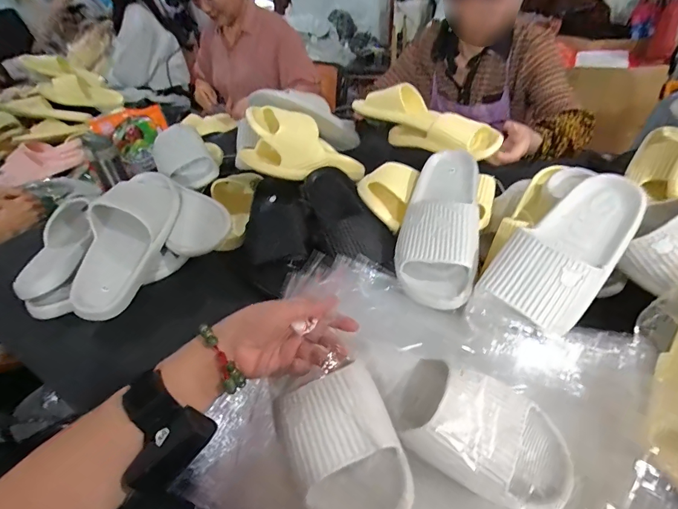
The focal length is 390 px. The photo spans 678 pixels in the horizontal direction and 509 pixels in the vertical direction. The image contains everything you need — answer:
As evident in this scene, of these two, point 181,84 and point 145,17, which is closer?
point 145,17

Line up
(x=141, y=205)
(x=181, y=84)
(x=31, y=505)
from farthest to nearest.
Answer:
1. (x=181, y=84)
2. (x=141, y=205)
3. (x=31, y=505)

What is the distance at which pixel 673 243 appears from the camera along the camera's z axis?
0.456 m

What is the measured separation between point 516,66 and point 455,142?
0.403 m

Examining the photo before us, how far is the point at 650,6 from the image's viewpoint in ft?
6.807

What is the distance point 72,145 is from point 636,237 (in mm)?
1509

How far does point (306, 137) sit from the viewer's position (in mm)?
716

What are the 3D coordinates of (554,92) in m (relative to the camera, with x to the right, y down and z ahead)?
(0.522, -0.391, 0.943)

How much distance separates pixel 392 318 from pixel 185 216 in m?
0.396

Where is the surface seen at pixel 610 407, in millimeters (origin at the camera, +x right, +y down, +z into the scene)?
(266, 150, 382)

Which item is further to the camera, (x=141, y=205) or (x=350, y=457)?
(x=141, y=205)

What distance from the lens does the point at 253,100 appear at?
2.669 ft

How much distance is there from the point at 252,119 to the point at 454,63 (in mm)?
626

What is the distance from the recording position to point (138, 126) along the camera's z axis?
1002 mm

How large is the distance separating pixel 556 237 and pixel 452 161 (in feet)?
0.670

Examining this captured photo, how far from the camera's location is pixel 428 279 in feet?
1.691

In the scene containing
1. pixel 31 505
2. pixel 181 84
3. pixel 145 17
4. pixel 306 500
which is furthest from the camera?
pixel 181 84

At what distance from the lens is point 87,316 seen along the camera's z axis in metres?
0.549

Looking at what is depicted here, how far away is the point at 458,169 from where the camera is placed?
1.993 ft

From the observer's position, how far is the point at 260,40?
138.8 cm

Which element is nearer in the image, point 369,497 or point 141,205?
point 369,497

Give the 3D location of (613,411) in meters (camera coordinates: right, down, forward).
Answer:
(0.268, 0.154, 0.381)

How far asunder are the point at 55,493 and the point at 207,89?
1.452 metres
